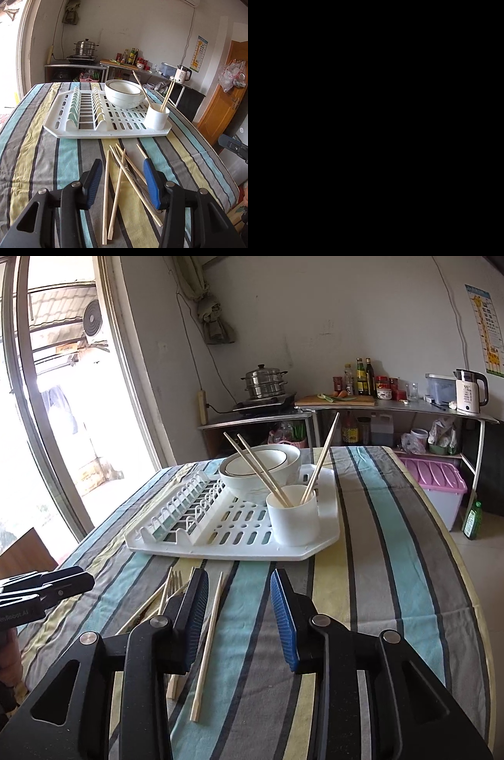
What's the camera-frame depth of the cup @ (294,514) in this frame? I'd say 29.2 cm.
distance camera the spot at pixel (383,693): 4.7 cm or so.
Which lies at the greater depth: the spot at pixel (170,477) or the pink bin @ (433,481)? The pink bin @ (433,481) is farther.
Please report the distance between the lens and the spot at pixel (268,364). Around 152.5 cm.
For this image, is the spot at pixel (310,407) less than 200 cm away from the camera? yes
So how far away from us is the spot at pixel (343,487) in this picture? I'd say 44.7 cm.
